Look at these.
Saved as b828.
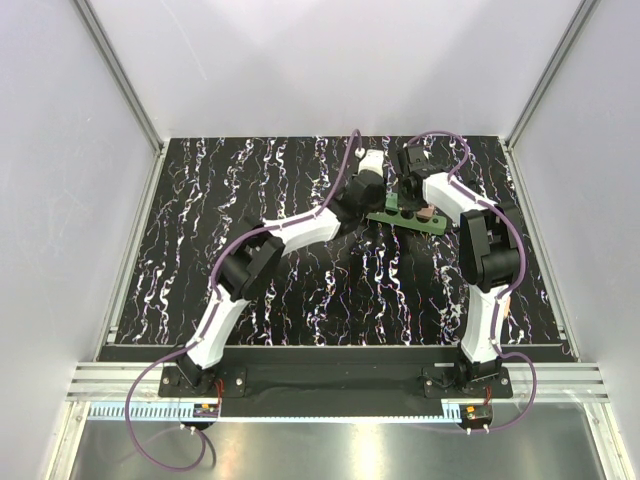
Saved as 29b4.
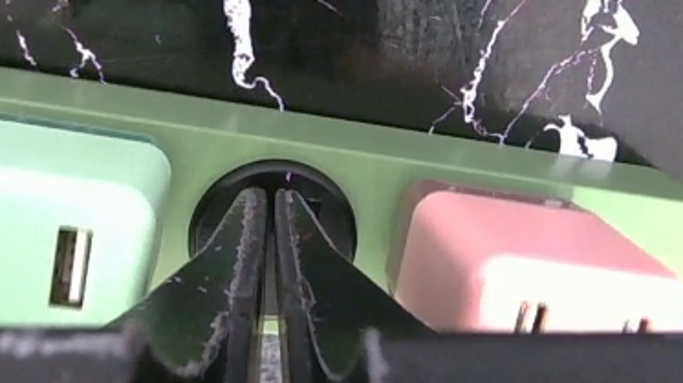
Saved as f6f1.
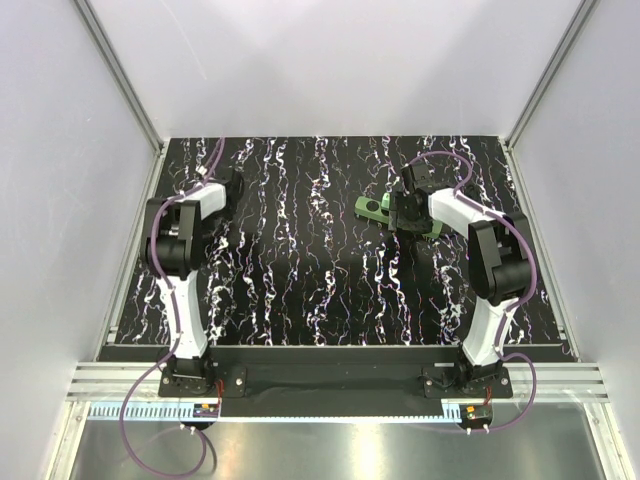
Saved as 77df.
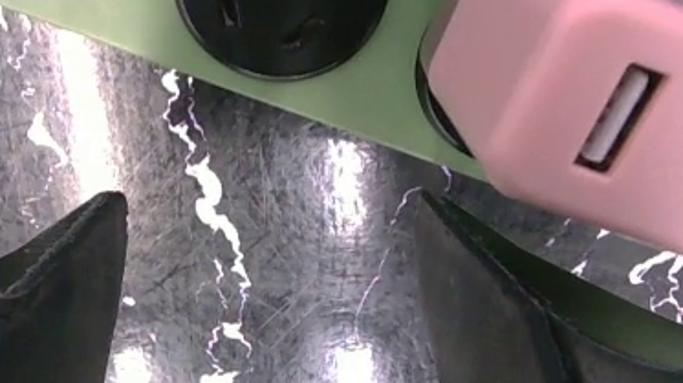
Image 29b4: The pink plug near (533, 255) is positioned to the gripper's right.
